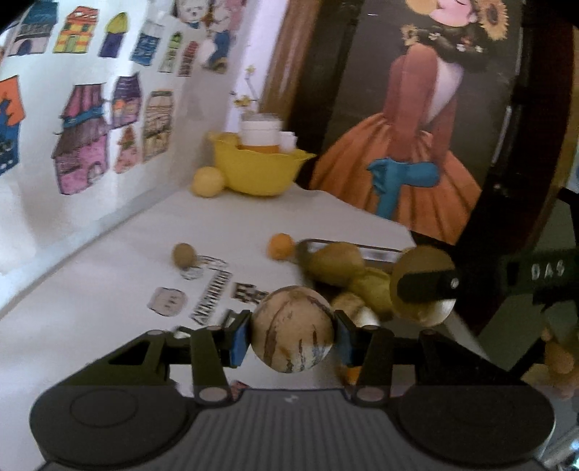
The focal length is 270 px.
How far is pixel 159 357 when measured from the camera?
7.5cm

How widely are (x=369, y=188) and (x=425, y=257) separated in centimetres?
73.8

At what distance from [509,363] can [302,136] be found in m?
1.004

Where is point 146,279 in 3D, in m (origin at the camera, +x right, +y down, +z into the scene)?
(-0.151, 0.029, 0.251)

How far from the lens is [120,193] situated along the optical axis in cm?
28.4

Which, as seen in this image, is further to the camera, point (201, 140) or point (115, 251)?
point (201, 140)

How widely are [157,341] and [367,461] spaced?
0.080m

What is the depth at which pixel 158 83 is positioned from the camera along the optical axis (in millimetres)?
278

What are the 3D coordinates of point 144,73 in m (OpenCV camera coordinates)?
(-0.182, -0.220, 0.239)

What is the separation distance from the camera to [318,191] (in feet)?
2.181

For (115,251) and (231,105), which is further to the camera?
(231,105)

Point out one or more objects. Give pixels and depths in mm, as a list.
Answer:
- pale round fruit (292, 328): 127 mm

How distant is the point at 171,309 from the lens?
0.753 ft

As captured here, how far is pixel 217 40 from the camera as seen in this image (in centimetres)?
37.0

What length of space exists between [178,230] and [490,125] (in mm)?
1008

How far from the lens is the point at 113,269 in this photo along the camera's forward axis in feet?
0.801

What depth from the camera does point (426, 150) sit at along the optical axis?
768 millimetres
